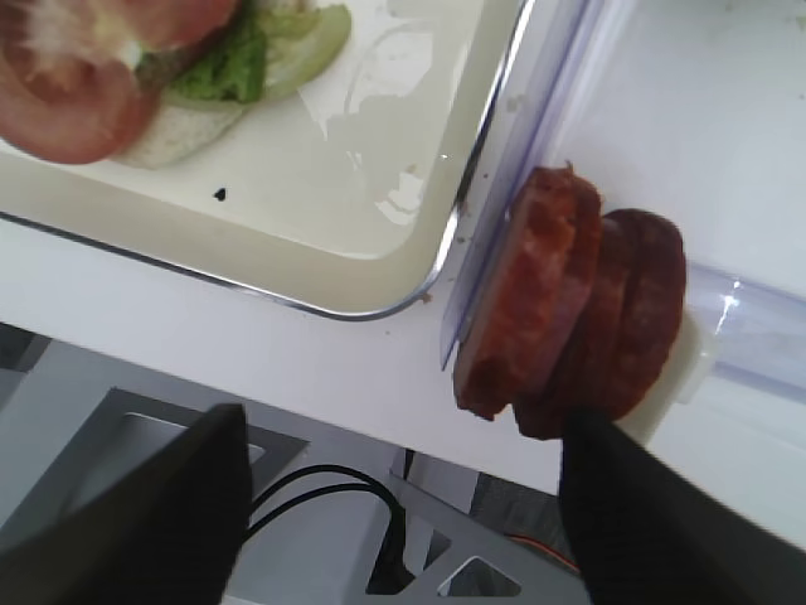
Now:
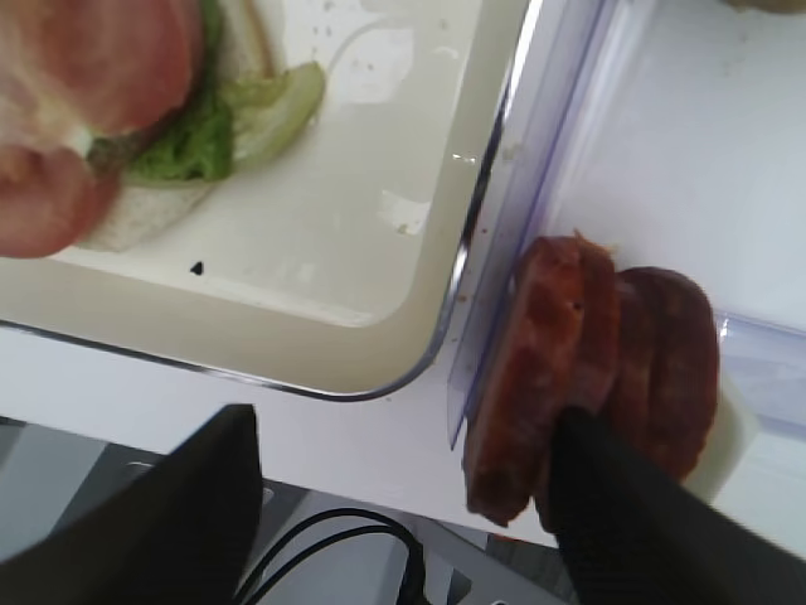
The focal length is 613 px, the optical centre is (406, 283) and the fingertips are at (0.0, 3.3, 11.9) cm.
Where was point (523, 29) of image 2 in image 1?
out of view
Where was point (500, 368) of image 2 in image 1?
[501, 273]
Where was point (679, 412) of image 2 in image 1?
[647, 325]
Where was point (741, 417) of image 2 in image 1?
[699, 333]
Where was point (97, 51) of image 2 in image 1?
out of view
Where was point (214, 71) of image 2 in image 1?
[255, 2]
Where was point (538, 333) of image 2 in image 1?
[536, 242]
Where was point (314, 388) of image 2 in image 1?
[320, 305]
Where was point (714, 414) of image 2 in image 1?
[678, 329]
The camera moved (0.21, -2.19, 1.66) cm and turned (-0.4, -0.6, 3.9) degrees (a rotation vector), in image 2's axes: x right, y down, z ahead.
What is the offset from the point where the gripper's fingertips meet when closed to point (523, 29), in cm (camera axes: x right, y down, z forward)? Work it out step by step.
Same point in image 1: out of view, so can't triangulate
Depth by eye: about 13.2 cm
Right of the camera = (x - centre x) * depth / focal length = (523 - 406) * 13.2 / 613 = 2.5 cm
Down from the camera = (y - centre y) * depth / focal length = (29 - 283) * 13.2 / 613 = -5.5 cm
Offset = (right, down, depth) - fingertips = (2.5, -5.5, 13.2) - (0.0, 3.3, 11.9) = (2.5, -8.8, 1.3) cm
If I closed now, would that point be between the fingertips? no
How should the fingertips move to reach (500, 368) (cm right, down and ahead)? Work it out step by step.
Same point in image 1: (501, 273)
Lens distortion: small
Without the rotation = (501, 273) rotated by (0.4, 0.6, -3.9) degrees = (507, 262)
Parallax in y = 262 - 368 = -106 px
Pixels from centre = 262 - 283 = -21 px
Depth = (focal length * move down - pixels from centre * move ahead) / parallax = (613 * (-2.19) - (-21) * 1.66) / (-106) = (-1342.47 - (-34.86)) / (-106) = -1307.61 / (-106) = 12.3 cm
Right of the camera = (x - centre x) * depth / focal length = (500 - 406) * 12.3 / 613 = 1.9 cm
Down from the camera = (y - centre y) * depth / focal length = (368 - 283) * 12.3 / 613 = 1.7 cm
Offset = (right, down, depth) - fingertips = (1.9, 1.7, 12.3) - (0.0, 3.3, 11.9) = (1.9, -1.6, 0.4) cm
If I closed now, would that point be between the fingertips? maybe
